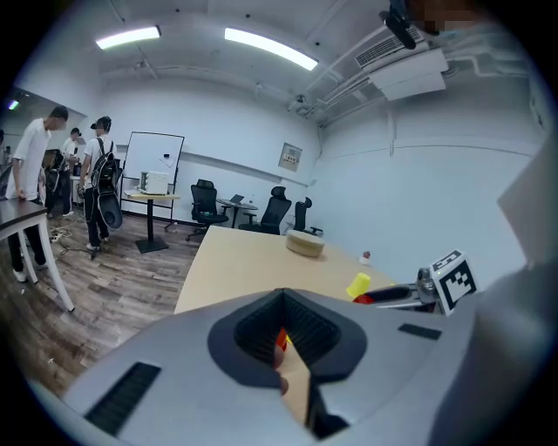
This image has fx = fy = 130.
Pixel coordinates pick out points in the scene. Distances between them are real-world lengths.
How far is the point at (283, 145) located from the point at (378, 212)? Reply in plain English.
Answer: Around 2.28 m.
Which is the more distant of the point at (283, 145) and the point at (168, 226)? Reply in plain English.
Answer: That's the point at (283, 145).
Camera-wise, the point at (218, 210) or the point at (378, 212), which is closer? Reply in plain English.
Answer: The point at (378, 212), I think.
